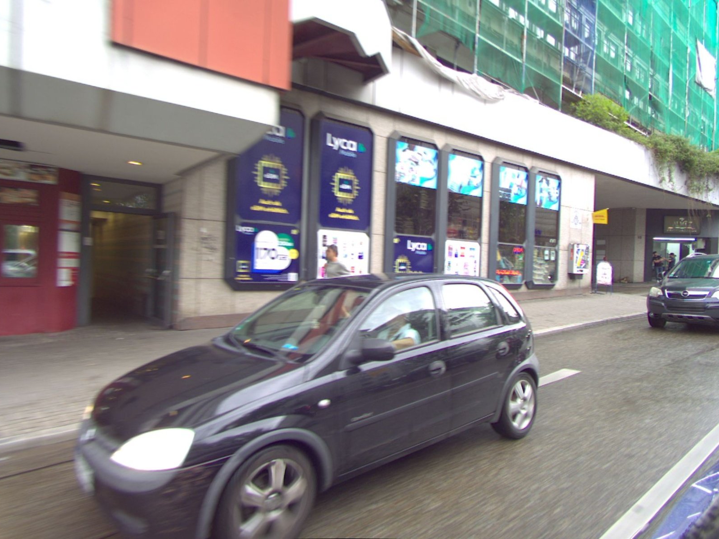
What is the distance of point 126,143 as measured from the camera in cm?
603

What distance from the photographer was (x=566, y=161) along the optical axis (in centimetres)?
1575

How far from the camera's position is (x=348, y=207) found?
34.0 ft

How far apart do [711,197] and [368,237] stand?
2129cm

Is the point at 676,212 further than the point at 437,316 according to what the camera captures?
Yes

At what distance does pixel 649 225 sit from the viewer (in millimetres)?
26254

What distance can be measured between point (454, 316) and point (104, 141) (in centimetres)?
515

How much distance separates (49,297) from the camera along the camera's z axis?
769cm

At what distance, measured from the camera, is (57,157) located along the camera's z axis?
7.01 m

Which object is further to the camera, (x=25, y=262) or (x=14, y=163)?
(x=25, y=262)

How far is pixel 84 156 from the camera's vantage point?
690 centimetres

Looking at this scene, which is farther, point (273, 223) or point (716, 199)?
point (716, 199)

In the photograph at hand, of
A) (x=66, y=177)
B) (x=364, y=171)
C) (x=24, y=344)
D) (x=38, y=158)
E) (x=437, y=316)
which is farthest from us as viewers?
(x=364, y=171)

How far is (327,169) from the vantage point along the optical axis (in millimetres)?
9950

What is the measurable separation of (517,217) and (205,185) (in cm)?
1010

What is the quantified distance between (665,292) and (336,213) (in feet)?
24.8

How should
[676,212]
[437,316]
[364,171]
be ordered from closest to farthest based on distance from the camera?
[437,316] → [364,171] → [676,212]

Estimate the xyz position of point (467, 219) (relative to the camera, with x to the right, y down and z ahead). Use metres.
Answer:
(3.25, -1.44, 13.51)

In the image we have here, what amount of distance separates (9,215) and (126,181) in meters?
2.14

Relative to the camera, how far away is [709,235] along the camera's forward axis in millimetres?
26511

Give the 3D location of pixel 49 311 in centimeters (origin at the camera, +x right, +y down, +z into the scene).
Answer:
(-544, 70, 769)

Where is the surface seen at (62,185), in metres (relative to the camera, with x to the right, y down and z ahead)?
(-5.27, -1.44, 7.76)

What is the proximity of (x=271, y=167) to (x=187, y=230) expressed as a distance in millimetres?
2118
